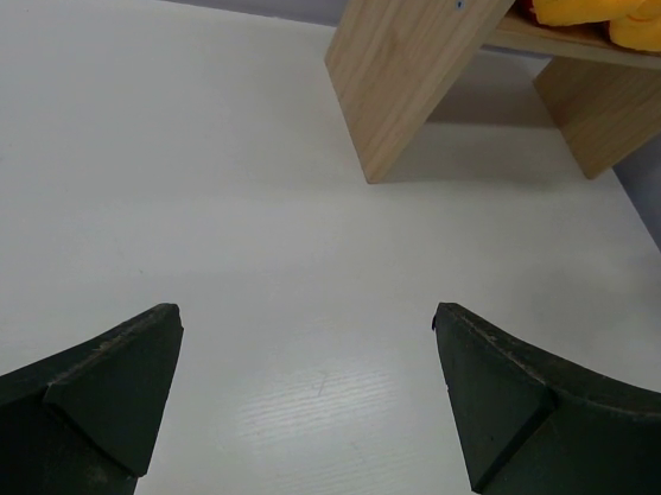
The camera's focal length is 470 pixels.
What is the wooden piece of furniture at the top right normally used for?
Holding or storing things
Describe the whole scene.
A wrist or gripper camera looks down at a mostly bare, pale, slightly shiny surface, with two dark gripper fingers reaching in from the lower corners. At the top right stands a light wooden shelf, with something soft-looking and yellow only partly in view on it.
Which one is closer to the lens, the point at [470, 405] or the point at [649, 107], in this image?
The point at [470, 405].
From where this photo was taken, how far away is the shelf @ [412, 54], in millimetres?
450 millimeters.
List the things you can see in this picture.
Wooden shelf, yellow soft-looking item, pale surface, two dark gripper fingers
